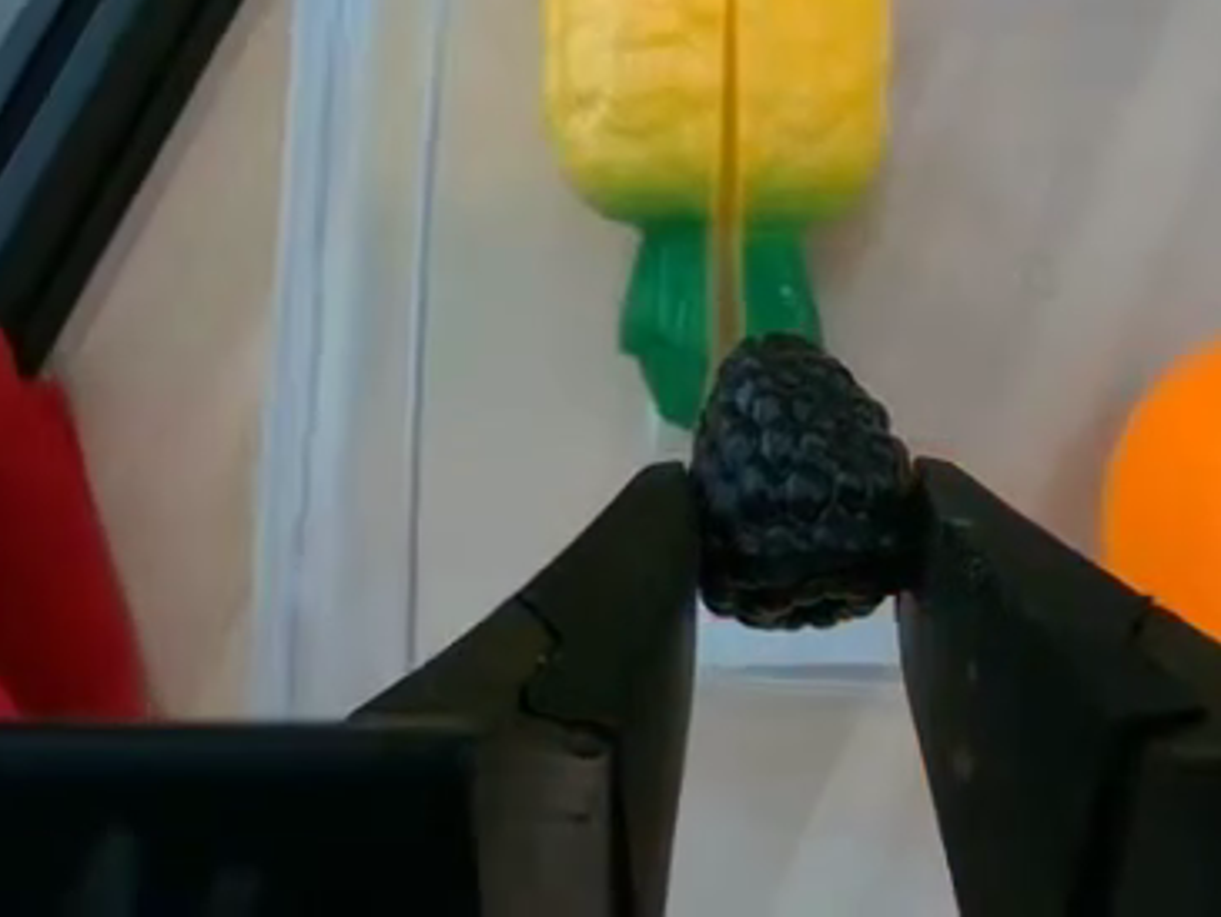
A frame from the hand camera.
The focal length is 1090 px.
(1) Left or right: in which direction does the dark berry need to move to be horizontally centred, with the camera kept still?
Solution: left
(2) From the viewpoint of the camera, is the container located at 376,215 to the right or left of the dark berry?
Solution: left
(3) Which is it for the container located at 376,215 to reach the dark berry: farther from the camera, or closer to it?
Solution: closer
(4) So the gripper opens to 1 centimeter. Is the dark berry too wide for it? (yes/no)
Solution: yes
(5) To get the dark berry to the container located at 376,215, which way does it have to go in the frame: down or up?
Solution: up
